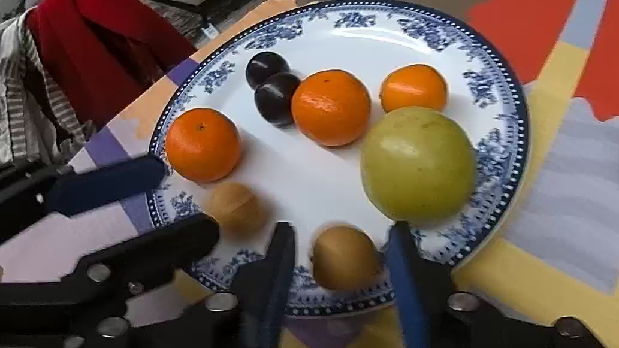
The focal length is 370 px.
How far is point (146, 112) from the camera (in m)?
0.25
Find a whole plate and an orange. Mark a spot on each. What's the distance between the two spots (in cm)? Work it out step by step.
Whole plate: pixel (310, 184), depth ≈ 18.0 cm
Orange: pixel (330, 103), depth ≈ 17.3 cm
Difference in the image plane ≈ 4.1 cm
Depth difference = 18.0 − 17.3 = 0.7 cm
Distance = √(difference in the image plane² + depth difference²) = √(4.1² + 0.7²) = 4.2 cm
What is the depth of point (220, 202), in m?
0.15
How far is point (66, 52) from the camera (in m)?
0.36
